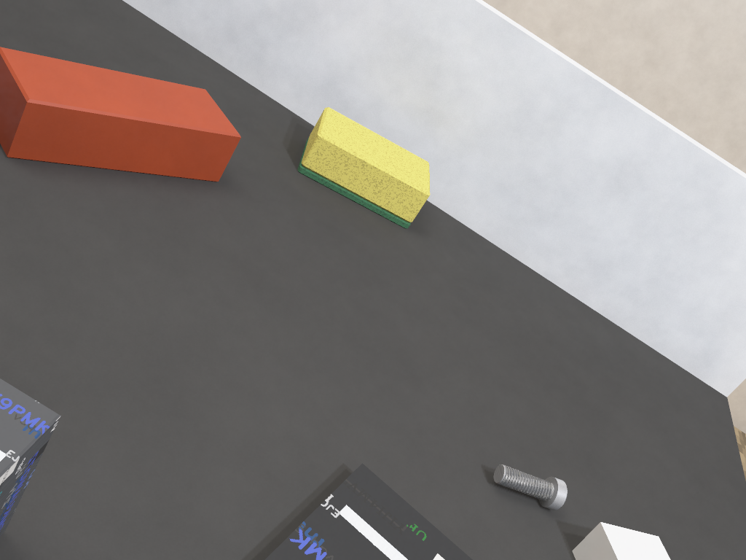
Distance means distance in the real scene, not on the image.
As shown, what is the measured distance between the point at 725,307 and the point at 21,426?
26.78 inches

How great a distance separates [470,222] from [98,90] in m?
0.393

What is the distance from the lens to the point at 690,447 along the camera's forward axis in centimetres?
68.9

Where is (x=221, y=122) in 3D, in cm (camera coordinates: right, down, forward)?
(-10.6, -11.0, 60.8)

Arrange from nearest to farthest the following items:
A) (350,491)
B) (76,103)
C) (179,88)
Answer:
(350,491), (76,103), (179,88)

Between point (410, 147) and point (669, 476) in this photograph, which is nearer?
point (669, 476)

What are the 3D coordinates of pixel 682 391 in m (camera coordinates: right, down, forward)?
(0.273, 0.098, 0.767)

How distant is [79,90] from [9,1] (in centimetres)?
20.4

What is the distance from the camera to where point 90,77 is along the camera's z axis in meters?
0.561

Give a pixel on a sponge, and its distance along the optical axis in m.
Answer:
(366, 168), 0.707 m

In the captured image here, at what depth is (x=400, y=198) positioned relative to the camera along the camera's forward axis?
719mm

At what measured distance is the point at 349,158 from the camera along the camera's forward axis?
0.703 m

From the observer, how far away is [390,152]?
74.3cm

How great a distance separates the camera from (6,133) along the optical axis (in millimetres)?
520

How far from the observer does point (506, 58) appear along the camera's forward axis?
767mm

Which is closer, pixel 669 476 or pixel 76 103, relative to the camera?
pixel 76 103

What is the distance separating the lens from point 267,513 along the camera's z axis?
1.336ft

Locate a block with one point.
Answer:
(110, 119)

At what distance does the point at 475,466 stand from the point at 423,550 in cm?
10.7
